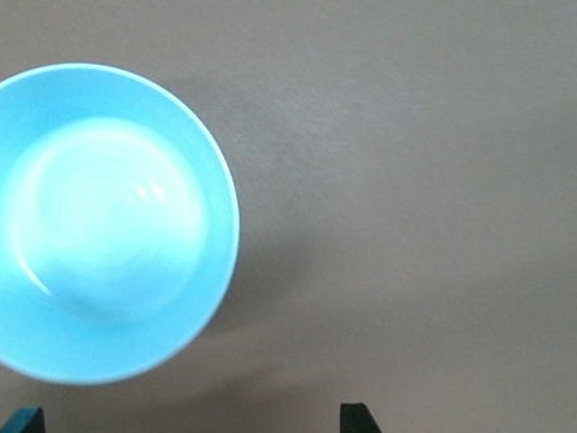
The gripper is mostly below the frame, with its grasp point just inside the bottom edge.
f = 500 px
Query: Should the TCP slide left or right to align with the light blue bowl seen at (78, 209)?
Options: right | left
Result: left
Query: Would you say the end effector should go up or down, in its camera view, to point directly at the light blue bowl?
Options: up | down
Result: up
